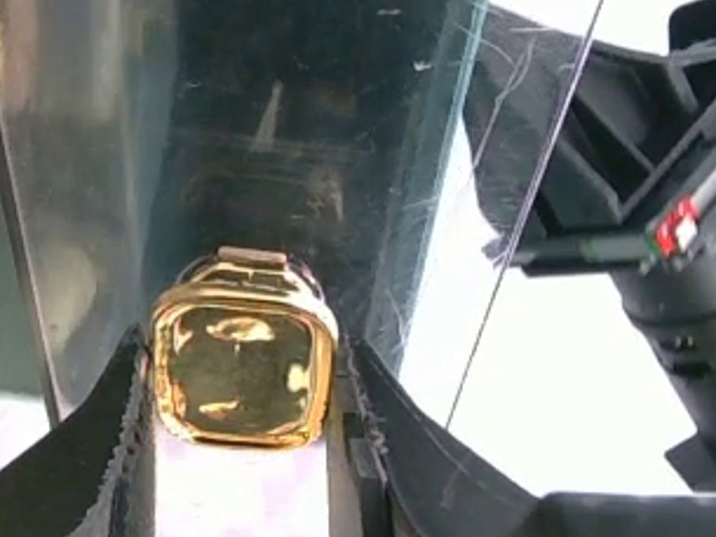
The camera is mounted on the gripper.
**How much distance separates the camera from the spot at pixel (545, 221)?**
About 29.9 centimeters.

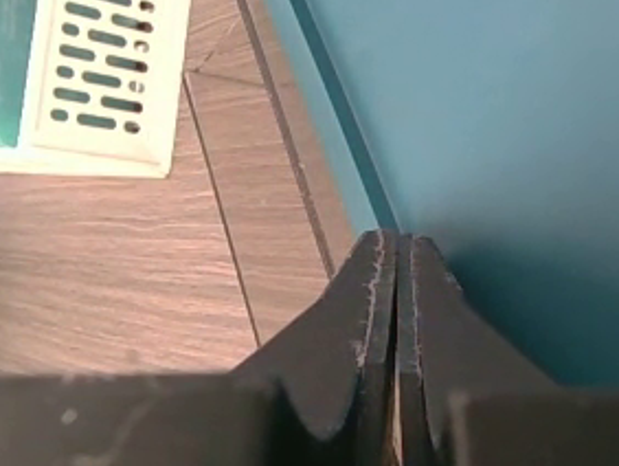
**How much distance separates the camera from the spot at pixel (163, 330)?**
About 48.6 centimeters.

